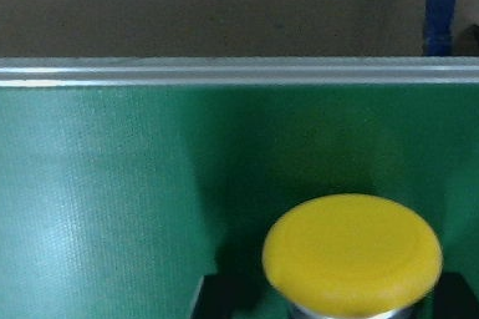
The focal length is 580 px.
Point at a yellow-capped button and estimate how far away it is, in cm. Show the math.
Location: (347, 254)
Edges: (263, 256), (441, 256)
Span in pixels = 441 - 263 = 178 px
Actual span ≈ 4.0 cm
Distance = focal length * actual span / span in pixels = 580 * 4.0 / 178 = 13.0 cm
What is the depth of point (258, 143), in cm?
14.3
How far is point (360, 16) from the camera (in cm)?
20.4
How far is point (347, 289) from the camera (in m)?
0.121
